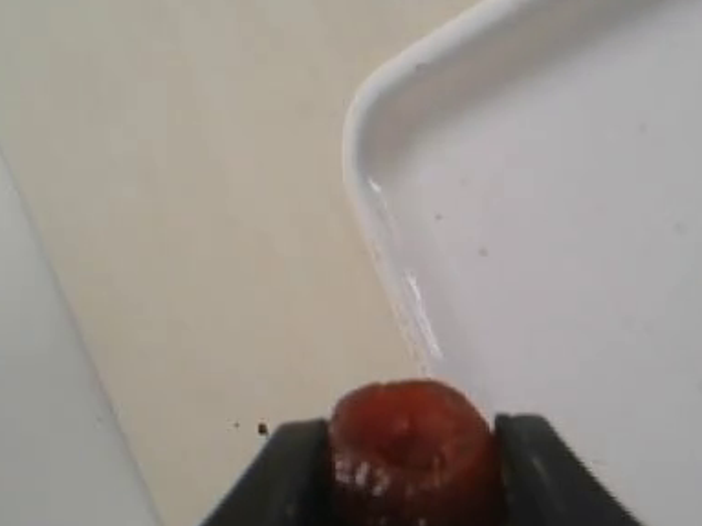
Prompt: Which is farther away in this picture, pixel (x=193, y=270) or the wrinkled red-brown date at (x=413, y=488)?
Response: Pixel (x=193, y=270).

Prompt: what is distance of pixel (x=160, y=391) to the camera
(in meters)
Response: 0.382 m.

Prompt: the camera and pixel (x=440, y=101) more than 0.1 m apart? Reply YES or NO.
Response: YES.

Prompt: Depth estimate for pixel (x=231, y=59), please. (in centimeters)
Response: 29.2 cm.

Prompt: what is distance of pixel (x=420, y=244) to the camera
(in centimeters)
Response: 25.1 cm.

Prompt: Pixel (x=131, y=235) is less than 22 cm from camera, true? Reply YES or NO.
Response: NO.

